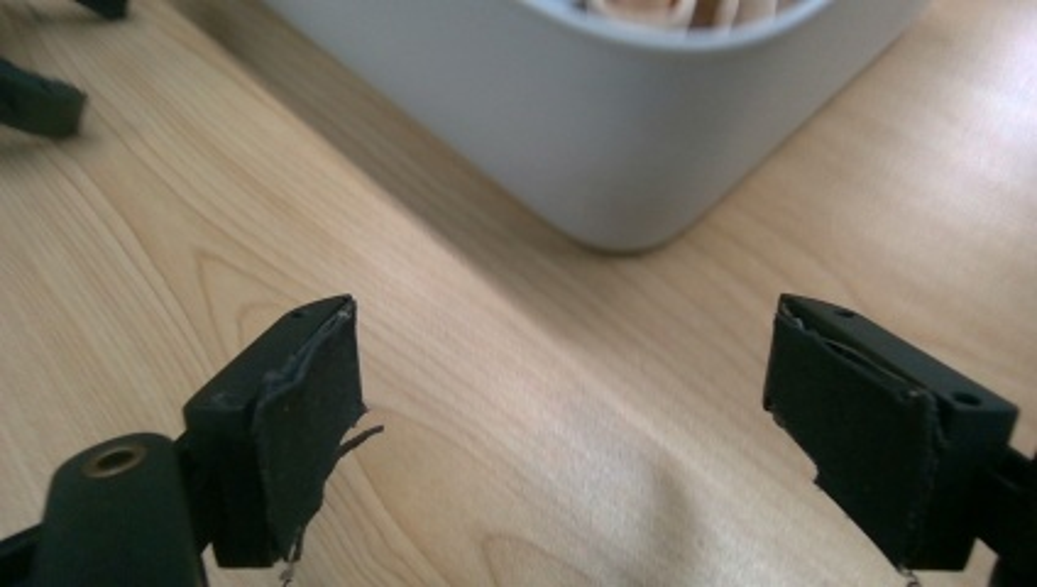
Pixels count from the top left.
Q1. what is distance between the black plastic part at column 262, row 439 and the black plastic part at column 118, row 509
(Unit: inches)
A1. 0.7 inches

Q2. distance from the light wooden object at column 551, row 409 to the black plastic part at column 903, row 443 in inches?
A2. 3.2 inches

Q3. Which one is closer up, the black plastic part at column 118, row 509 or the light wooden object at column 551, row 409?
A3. the black plastic part

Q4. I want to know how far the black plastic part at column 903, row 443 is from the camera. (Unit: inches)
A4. 3.1 inches

